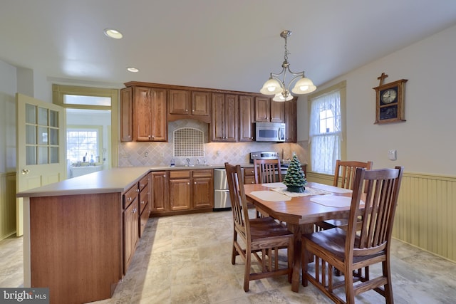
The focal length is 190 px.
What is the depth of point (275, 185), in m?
2.242
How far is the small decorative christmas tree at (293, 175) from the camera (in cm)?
190.2
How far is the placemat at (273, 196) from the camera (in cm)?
177.1
